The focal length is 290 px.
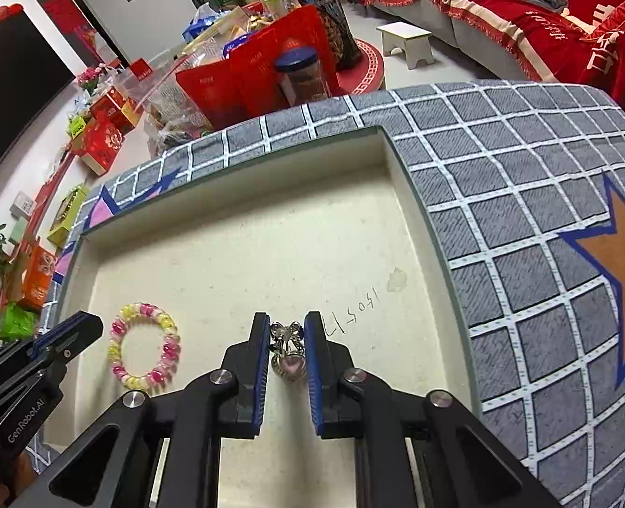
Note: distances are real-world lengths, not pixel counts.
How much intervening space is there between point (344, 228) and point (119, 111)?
2441 millimetres

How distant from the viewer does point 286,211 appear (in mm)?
190

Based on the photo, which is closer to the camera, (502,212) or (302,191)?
(502,212)

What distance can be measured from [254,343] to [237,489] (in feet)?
0.317

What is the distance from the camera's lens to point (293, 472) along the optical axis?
0.110 metres

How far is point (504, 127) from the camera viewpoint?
0.179 m

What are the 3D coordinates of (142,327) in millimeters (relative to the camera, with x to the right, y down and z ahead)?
(-121, 54, 173)

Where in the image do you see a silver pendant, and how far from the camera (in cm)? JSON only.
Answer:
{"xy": [288, 351], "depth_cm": 12.4}

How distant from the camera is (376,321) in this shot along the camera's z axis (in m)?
0.140

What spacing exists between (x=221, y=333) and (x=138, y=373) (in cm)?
7.3

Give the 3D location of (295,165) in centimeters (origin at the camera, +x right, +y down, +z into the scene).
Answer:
(-1.0, -5.8, 18.0)

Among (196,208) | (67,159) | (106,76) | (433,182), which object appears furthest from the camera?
(106,76)

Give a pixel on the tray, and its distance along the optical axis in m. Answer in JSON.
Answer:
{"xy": [246, 166], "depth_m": 0.181}

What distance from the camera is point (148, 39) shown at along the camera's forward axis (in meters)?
2.812

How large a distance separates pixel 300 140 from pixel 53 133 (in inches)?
102.09

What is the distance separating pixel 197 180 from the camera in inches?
7.38

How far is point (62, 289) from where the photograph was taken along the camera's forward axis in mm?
183

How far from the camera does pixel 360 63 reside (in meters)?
0.650

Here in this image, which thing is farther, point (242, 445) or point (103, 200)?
point (103, 200)
